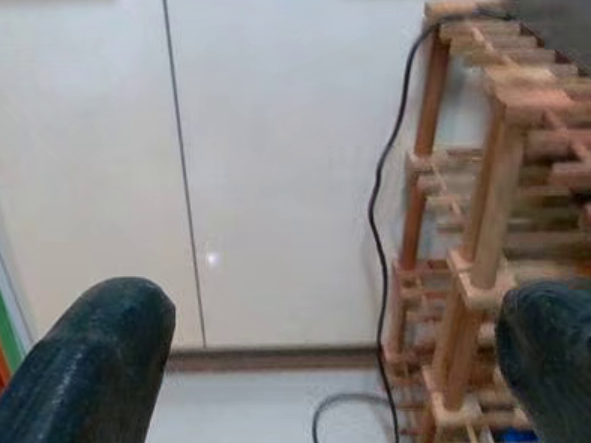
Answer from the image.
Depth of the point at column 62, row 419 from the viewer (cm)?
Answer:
6.1 cm
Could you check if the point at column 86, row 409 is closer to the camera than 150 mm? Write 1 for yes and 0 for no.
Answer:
1
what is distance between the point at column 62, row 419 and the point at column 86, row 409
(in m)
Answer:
0.004 m
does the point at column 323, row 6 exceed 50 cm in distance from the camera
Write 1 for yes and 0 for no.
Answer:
1
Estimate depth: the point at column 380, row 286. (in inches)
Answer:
36.7 in
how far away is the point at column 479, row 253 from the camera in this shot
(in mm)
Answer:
526 mm
